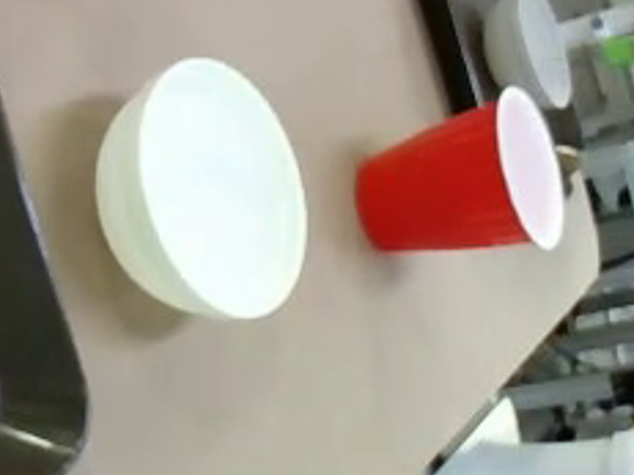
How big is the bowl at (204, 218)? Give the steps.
True span ~ 11.1 cm
Opposite edges: (201, 59), (201, 314)
Span in pixels = 314 - 59 = 255 px
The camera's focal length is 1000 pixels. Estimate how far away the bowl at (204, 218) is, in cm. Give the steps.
Depth = focal length * true span / span in pixels = 1000 * 11.1 / 255 = 43.5 cm
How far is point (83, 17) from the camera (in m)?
0.45
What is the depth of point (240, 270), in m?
0.43
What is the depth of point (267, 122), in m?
0.46
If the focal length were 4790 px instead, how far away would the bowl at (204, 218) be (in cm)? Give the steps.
Depth = focal length * true span / span in pixels = 4790 * 11.1 / 255 = 208.5 cm
